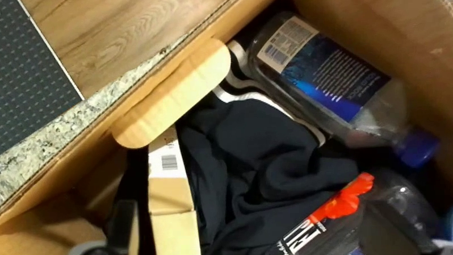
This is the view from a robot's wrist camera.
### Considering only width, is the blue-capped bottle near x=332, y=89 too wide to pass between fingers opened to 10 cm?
No

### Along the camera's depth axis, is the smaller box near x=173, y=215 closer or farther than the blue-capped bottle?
Closer

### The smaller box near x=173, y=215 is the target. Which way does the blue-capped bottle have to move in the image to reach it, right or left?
Left

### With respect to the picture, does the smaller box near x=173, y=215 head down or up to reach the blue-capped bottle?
Up

